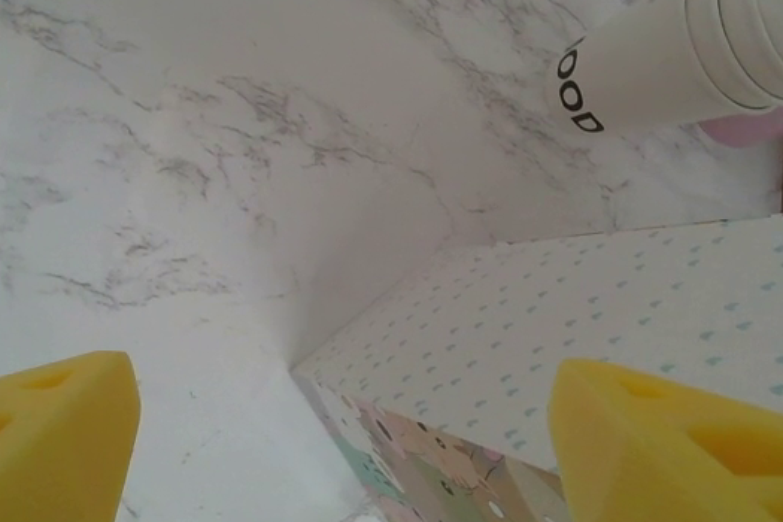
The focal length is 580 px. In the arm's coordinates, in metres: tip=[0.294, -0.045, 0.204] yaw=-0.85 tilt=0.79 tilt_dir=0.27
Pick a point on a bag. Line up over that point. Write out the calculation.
Bag: at (610, 327)
Spot straight below the gripper: (177, 338)
Error right in the picture ≈ 0.096 m
Error up in the picture ≈ 0.009 m
Picture right, in the arm's axes = (cos(yaw), sin(yaw)) = (cos(-0.85), sin(-0.85)) = (0.660, -0.751)
Picture up, in the arm's axes = (-sin(yaw), cos(yaw)) = (0.751, 0.660)
Move = error right × picture right + error up × picture up = 0.096 × (0.660, -0.751) + 0.009 × (0.751, 0.660) = (0.070, -0.066) m
Goal = tip + move = (0.294, -0.045) + (0.070, -0.066) = (0.364, -0.111) m
Distance to move = √(0.070² + (-0.066)²) = 0.096 m
Lined up before moving (within 0.02 m)? 0.096 ≥ 0.02, so no
